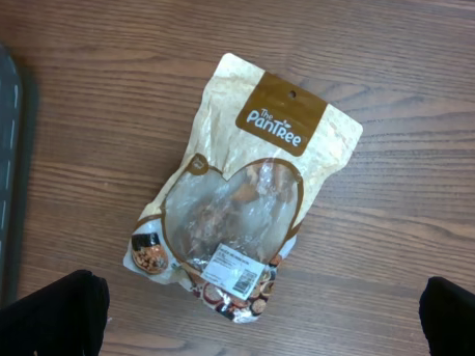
Give me the fingertip distance to the white barcode label at (232,271).
(1) 94 cm
(2) 11 cm
(3) 22 cm
(4) 46 cm
-> 3
Give me the fingertip distance to the packet at (274,139).
(1) 68 cm
(2) 22 cm
(3) 13 cm
(4) 39 cm
-> 2
